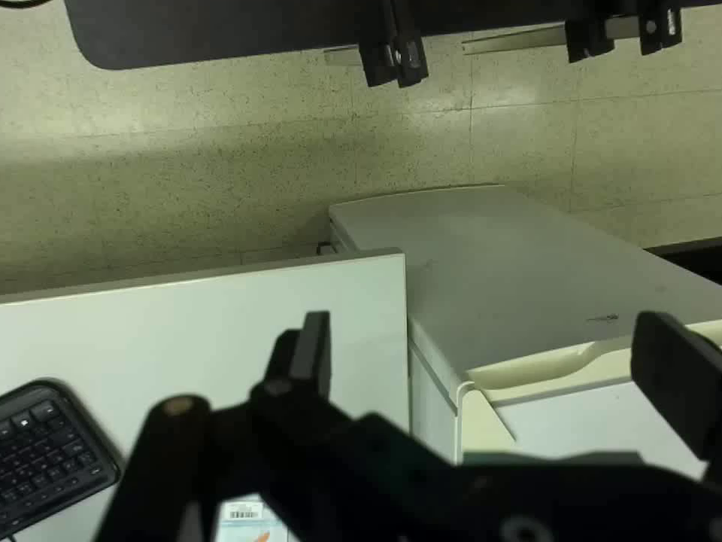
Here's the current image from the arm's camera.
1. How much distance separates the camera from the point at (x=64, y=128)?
approx. 1.27 metres
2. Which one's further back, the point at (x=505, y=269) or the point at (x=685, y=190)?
the point at (x=685, y=190)
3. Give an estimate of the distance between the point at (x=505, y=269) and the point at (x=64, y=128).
approx. 1.03 metres
